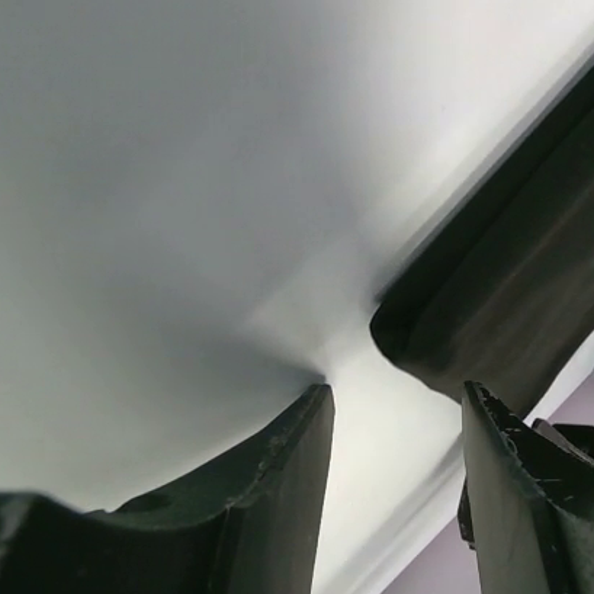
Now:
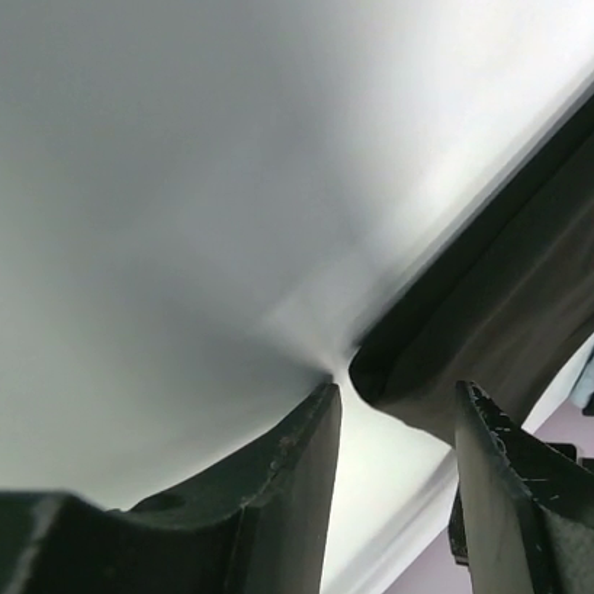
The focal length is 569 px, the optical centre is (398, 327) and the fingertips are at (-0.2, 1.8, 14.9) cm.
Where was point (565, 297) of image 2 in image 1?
[593, 256]
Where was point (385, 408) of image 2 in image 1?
[407, 367]
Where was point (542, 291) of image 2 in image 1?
[569, 247]
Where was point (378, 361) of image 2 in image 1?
[398, 318]
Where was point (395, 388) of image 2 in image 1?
[417, 345]
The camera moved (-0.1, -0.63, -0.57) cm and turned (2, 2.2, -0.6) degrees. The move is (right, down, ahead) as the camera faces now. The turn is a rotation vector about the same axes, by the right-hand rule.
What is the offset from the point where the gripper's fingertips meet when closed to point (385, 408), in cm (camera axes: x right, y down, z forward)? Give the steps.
Match in image 1: (407, 367)
Lens distortion: small
Corrected for the turn = (407, 367) rotated by (-2, -2.2, 0.6) degrees = (385, 387)
Shift in y = 387 - 408 = -21 px
Pixels from centre = 387 - 327 = 60 px
Depth = (focal length * move down - pixels from centre * move ahead) / shift = (569 * (-0.63) - 60 * (-0.57)) / (-21) = (-358.47 - (-34.2)) / (-21) = -324.27 / (-21) = 15.4 cm
Right of the camera = (x - centre x) * depth / focal length = (385 - 398) * 15.4 / 569 = -0.4 cm
Down from the camera = (y - centre y) * depth / focal length = (408 - 327) * 15.4 / 569 = 2.2 cm
From the fingertips = (right, down, depth) - fingertips = (-0.4, 2.2, 15.4) - (-0.2, 1.8, 14.9) = (-0.2, 0.4, 0.5) cm
Between the fingers? yes
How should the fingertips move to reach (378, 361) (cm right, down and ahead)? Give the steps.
Match in image 1: (398, 318)
Lens distortion: small
Corrected for the turn = (398, 318) rotated by (-2, -2.2, 0.6) degrees = (376, 338)
Shift in y = 338 - 361 = -23 px
Pixels from centre = 338 - 327 = 11 px
Depth = (focal length * move down - pixels from centre * move ahead) / shift = (569 * (-0.63) - 11 * (-0.57)) / (-23) = (-358.47 - (-6.27)) / (-23) = -352.2 / (-23) = 15.3 cm
Right of the camera = (x - centre x) * depth / focal length = (378 - 398) * 15.3 / 569 = -0.5 cm
Down from the camera = (y - centre y) * depth / focal length = (361 - 327) * 15.3 / 569 = 0.9 cm
From the fingertips = (right, down, depth) - fingertips = (-0.5, 0.9, 15.3) - (-0.2, 1.8, 14.9) = (-0.3, -0.9, 0.4) cm
Between the fingers? maybe
